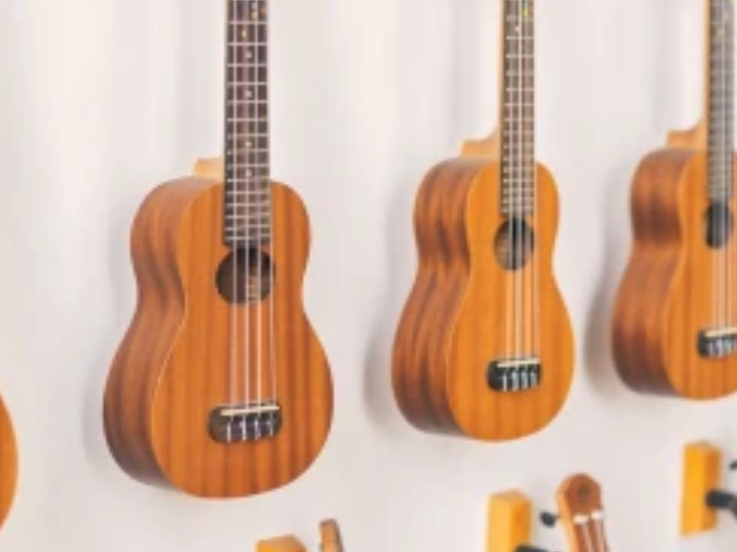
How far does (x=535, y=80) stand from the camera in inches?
103

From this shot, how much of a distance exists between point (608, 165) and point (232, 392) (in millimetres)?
923

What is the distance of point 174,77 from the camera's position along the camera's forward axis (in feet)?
7.42

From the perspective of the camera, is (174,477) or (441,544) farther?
(441,544)

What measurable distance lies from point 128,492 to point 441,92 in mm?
741

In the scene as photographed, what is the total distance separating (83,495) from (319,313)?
1.43 ft

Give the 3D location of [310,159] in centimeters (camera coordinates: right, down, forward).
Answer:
(-8, -16, 243)

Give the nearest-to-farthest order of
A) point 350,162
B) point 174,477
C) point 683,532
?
point 174,477, point 350,162, point 683,532

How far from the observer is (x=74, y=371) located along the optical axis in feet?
7.21

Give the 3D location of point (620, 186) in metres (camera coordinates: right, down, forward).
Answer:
(0.40, -0.14, 2.82)

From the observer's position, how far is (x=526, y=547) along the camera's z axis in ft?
8.75

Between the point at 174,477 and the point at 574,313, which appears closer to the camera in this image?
the point at 174,477

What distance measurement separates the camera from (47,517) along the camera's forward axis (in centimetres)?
219

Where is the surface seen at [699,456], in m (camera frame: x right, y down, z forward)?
(0.55, 0.30, 2.97)

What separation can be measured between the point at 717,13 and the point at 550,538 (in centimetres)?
85

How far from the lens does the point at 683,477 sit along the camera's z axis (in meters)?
2.98

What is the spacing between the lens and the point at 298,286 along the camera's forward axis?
219 cm

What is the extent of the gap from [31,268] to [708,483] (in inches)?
52.5

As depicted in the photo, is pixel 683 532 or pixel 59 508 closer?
pixel 59 508

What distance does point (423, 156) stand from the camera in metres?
2.54

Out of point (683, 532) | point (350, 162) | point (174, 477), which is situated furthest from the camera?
point (683, 532)

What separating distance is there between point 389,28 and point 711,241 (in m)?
0.61

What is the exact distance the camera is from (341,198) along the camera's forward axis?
2463 millimetres
